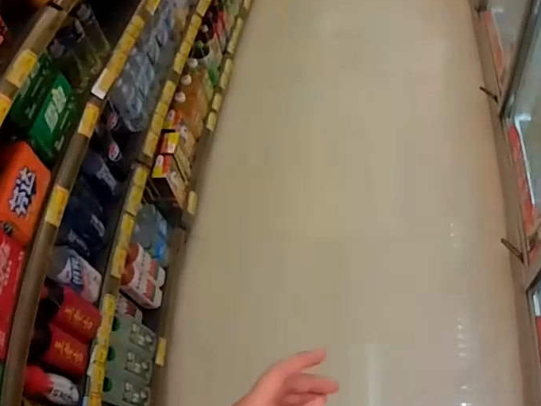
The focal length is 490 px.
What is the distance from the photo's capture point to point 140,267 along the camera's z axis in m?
1.454

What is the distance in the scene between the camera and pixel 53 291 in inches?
39.78

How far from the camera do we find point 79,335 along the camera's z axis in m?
1.071

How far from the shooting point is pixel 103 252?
1256 mm

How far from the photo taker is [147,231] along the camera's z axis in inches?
59.16

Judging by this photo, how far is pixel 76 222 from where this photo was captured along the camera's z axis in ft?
3.819

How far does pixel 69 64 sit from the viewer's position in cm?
106.4

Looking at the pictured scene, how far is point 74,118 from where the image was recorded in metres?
1.071

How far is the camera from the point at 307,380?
1.192ft
